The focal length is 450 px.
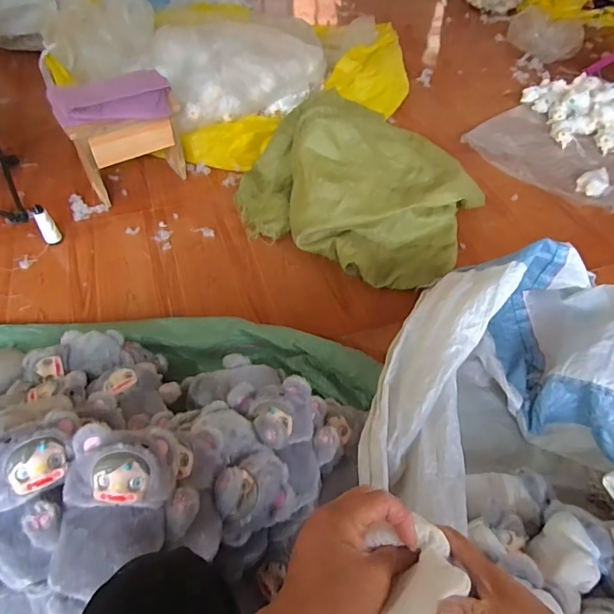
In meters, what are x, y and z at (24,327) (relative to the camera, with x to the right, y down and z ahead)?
(-0.632, 0.046, 1.000)

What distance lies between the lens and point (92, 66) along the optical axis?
1.445m

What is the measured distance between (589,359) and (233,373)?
24.89 inches

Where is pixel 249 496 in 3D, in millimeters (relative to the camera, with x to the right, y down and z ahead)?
(-75, 248, 583)

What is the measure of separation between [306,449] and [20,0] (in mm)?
1905

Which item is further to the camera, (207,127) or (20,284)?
(207,127)

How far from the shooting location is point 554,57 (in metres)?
1.974

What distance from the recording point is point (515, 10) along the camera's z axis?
2.246 metres

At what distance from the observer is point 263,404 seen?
26.66 inches

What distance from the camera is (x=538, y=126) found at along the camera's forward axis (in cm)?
157.9

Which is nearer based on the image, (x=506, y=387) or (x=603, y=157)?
(x=506, y=387)

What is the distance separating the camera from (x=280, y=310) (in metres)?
1.060

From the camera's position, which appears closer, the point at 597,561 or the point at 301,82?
the point at 597,561

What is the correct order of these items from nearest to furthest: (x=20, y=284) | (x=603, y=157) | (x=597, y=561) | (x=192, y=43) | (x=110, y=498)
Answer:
(x=110, y=498)
(x=597, y=561)
(x=20, y=284)
(x=192, y=43)
(x=603, y=157)

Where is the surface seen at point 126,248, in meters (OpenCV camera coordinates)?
(-0.474, -0.154, 1.171)

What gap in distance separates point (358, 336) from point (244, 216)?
50.0 centimetres

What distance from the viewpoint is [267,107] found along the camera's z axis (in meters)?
1.459

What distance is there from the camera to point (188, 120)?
1322 mm

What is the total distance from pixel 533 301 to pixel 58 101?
1.214 metres

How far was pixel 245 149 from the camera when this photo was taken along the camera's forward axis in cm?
136.1

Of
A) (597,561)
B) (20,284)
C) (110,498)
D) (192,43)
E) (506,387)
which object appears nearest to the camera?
(110,498)

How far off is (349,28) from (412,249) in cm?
108.6

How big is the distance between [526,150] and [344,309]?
3.085ft
